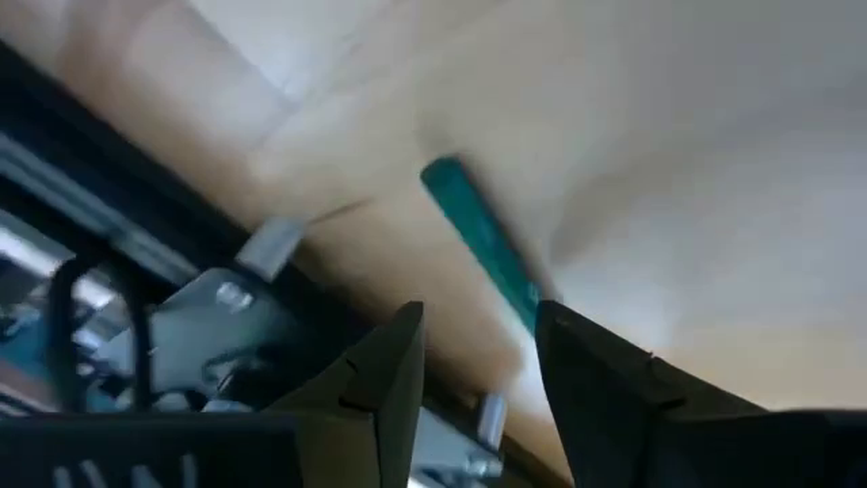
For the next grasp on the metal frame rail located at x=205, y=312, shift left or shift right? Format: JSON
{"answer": "left"}

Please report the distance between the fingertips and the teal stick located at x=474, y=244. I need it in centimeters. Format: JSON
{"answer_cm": 2.3}

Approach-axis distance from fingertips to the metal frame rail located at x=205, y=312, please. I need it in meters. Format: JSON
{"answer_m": 0.022}

